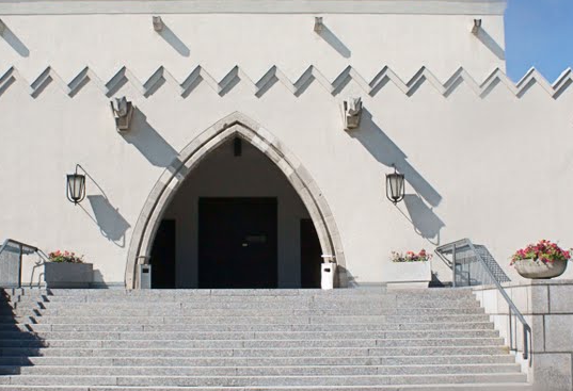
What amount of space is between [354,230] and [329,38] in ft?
22.0

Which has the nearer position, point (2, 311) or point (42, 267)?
point (2, 311)

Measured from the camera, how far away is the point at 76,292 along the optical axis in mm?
15121

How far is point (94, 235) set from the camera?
1810cm

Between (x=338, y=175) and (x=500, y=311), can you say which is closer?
(x=500, y=311)

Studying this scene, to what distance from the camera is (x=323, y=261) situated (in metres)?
18.4

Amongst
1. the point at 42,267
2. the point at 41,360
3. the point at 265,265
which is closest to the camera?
the point at 41,360

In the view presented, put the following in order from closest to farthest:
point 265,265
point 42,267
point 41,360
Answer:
point 41,360, point 42,267, point 265,265

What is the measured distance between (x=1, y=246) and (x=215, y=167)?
7.46 metres

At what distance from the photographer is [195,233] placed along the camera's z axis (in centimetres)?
2211

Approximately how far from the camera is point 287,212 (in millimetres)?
22172

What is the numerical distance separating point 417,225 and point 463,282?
1.55m

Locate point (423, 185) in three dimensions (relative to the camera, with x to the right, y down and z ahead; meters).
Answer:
(2.74, -0.19, 18.45)

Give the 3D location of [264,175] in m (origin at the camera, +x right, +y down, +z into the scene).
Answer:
(-0.55, -0.50, 22.41)

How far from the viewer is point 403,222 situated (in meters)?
18.3

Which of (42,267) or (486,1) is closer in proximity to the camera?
(42,267)

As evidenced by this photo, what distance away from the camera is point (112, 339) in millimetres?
13573

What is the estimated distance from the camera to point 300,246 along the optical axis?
22.1m

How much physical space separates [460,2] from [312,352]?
527 inches

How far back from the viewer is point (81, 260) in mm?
17792

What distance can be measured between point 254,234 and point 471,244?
707cm

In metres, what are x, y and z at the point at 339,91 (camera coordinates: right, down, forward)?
(1.10, -2.16, 18.89)

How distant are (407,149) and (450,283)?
2.85 metres
